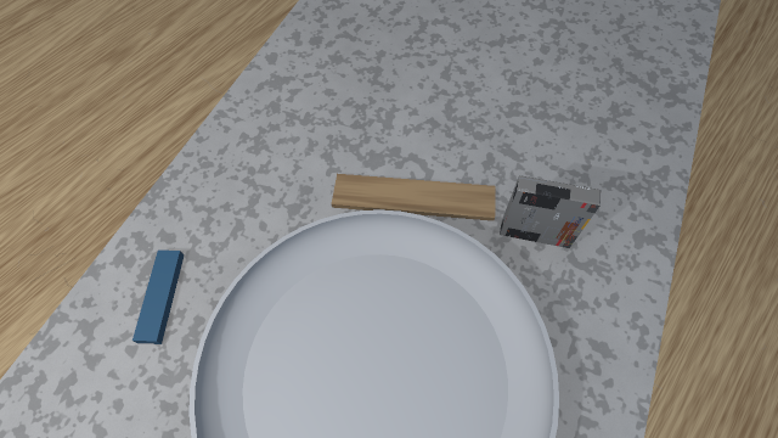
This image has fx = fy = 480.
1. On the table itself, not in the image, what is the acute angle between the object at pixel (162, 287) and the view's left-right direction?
88 degrees
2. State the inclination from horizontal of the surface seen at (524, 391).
26 degrees
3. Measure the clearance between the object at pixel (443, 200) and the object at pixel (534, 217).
0.5 centimeters
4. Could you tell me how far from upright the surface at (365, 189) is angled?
90 degrees
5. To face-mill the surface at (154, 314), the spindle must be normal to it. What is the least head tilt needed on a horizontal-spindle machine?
90 degrees
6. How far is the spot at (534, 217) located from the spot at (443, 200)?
6.9 centimeters
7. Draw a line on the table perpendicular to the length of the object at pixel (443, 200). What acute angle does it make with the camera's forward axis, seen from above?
6 degrees
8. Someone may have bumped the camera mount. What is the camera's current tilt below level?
61 degrees
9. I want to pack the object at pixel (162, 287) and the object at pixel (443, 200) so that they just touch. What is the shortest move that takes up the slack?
10.9 centimeters
